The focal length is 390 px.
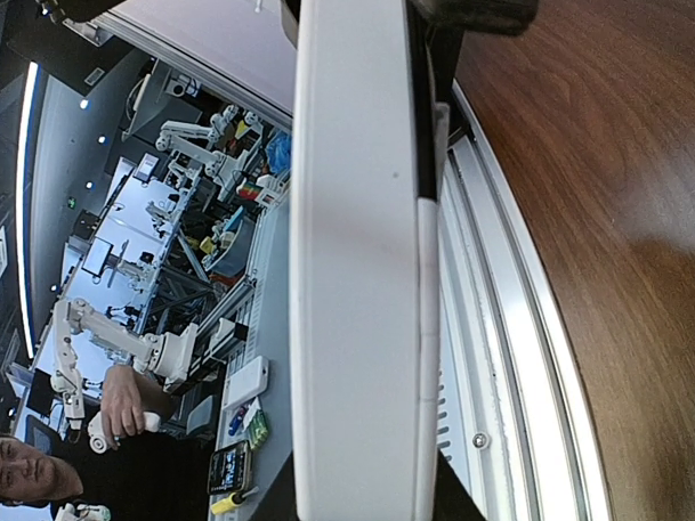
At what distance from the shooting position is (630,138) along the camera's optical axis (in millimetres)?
217

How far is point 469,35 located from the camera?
47.3 centimetres

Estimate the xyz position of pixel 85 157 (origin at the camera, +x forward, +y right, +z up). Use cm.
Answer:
(315.9, -262.2, 100.3)

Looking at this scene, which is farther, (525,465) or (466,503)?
(525,465)

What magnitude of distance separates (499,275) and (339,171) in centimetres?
25.0

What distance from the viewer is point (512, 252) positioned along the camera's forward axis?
0.277 meters

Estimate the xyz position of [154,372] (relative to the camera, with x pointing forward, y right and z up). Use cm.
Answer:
(82.2, -46.0, -26.7)

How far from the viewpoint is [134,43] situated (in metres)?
0.544

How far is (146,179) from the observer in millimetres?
3721

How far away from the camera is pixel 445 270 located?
33.2cm

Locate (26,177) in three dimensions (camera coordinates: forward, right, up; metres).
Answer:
(2.705, -3.008, 0.755)

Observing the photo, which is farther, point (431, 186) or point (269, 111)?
point (269, 111)

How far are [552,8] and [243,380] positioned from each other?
64.9cm

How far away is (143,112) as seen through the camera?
72.1 cm

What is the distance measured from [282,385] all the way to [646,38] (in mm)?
551

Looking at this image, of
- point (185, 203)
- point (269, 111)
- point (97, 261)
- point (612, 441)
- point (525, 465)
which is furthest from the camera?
point (185, 203)

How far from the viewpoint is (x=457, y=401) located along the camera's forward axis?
0.853 ft

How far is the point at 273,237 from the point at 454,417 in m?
0.580

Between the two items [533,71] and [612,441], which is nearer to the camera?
[612,441]

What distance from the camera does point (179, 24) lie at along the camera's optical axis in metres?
0.556

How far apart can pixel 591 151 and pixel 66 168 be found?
4.131m

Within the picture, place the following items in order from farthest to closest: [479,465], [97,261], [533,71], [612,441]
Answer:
[97,261], [533,71], [479,465], [612,441]

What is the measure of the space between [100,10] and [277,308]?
529 millimetres
